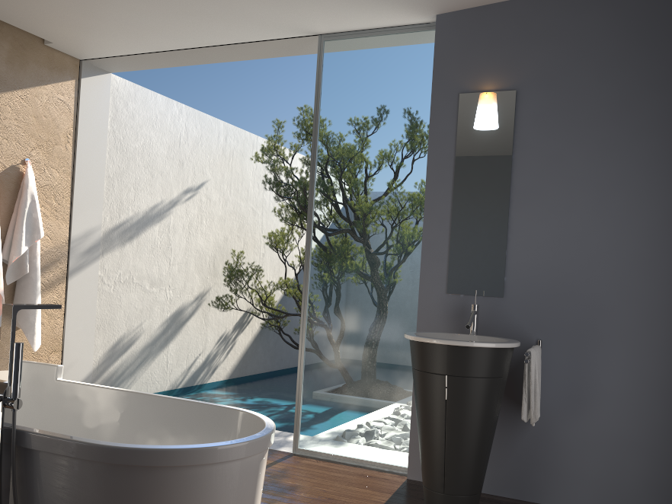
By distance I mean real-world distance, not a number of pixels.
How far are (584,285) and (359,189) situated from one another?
1.63 metres

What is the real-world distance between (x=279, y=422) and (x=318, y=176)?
2.40m

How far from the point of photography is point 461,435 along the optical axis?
3545 mm

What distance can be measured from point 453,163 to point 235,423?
87.1 inches

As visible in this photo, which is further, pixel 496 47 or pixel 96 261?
pixel 96 261

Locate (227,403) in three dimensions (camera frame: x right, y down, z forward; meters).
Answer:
(-1.10, 1.53, 6.78)

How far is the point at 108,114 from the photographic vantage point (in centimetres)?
615

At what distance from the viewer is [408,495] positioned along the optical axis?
3943 millimetres

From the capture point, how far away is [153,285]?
6.78 m

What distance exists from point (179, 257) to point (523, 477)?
14.4 ft

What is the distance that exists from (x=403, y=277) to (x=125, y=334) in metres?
3.19

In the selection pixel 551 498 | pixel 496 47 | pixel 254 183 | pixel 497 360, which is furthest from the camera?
pixel 254 183

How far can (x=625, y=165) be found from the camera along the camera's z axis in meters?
3.87

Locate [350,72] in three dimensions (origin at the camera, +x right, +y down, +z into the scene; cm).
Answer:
(10, -125, 478)

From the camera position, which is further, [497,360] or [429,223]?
[429,223]

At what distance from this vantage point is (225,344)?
795cm

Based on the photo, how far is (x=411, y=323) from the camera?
4.46m

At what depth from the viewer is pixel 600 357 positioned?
152 inches

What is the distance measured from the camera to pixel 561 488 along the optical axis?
12.7ft

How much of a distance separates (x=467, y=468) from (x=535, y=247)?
1.38 metres

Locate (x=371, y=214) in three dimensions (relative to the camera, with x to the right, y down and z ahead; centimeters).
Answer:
(24, -26, 464)

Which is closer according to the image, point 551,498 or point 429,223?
point 551,498

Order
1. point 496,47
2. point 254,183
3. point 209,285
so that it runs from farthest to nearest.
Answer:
point 254,183 > point 209,285 > point 496,47
